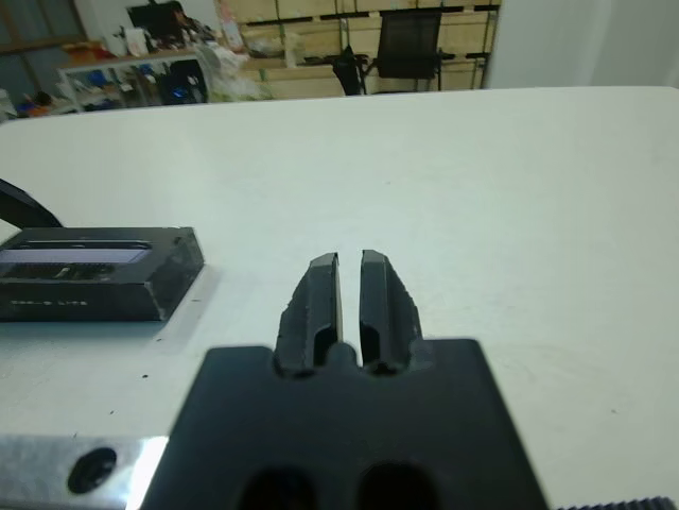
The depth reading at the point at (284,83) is 268cm.
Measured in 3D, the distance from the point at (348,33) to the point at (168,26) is 165cm.
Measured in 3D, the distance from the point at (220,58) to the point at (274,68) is 45cm.
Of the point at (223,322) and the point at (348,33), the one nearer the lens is the point at (223,322).
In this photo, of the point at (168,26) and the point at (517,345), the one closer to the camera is the point at (517,345).
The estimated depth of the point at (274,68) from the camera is 264cm.
